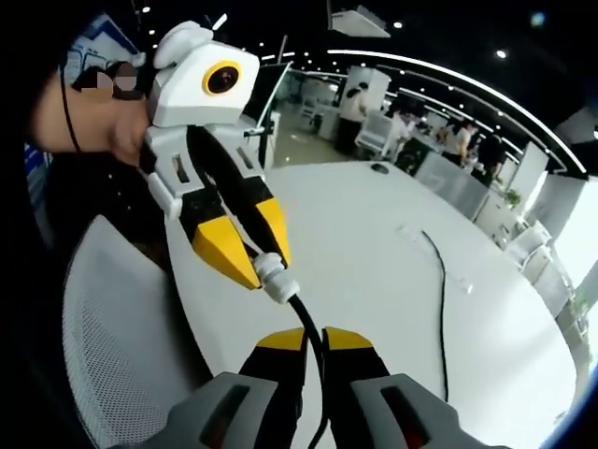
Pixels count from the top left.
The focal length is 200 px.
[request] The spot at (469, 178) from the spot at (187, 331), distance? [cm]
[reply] 131.6 cm
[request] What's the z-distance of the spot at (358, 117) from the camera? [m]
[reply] 3.133 m
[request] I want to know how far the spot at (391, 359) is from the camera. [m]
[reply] 0.262 m
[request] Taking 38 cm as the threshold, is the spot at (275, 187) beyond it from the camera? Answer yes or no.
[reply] yes
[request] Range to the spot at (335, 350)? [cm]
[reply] 7.8 cm
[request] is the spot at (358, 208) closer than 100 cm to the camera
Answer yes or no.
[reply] yes
